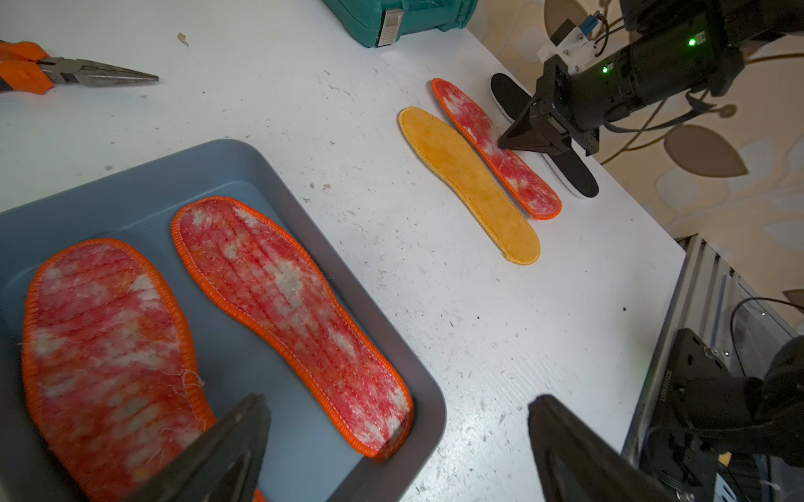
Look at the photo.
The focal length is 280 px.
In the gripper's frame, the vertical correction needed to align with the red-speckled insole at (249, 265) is 2 centimetres down.
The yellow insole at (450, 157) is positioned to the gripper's right.
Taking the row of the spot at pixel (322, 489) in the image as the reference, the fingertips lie above it.
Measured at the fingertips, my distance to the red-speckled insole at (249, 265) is 17 centimetres.
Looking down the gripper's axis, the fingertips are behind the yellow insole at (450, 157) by 29 centimetres.
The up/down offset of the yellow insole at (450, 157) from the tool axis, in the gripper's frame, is 3 centimetres up.
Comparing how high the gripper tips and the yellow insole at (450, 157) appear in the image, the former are lower.
